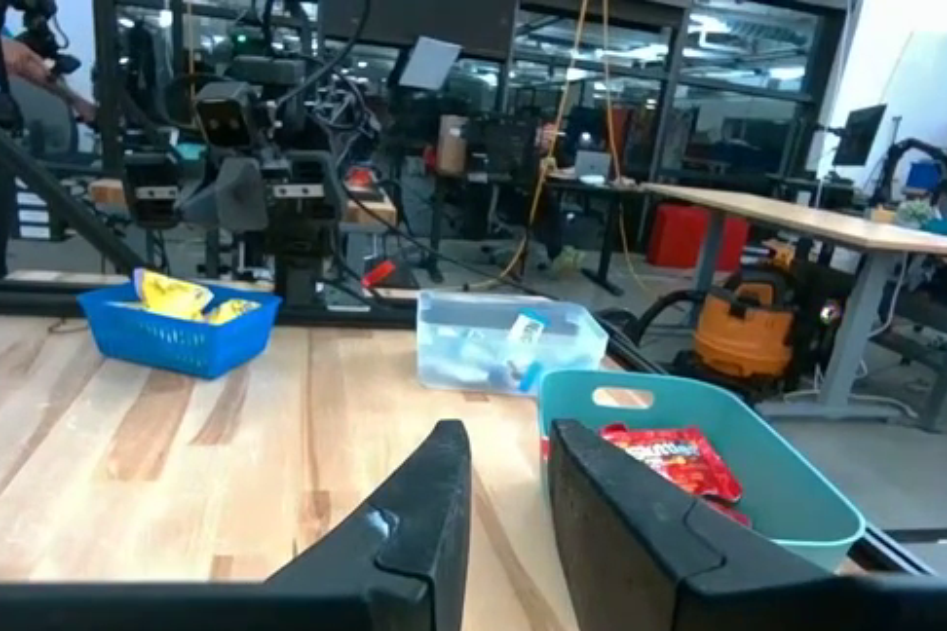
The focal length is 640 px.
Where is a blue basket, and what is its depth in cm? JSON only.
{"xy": [199, 349], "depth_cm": 55.6}
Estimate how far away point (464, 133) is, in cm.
400.0
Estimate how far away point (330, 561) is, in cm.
6.1
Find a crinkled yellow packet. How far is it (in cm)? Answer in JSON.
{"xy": [174, 298], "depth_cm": 58.7}
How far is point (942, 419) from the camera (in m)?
2.935
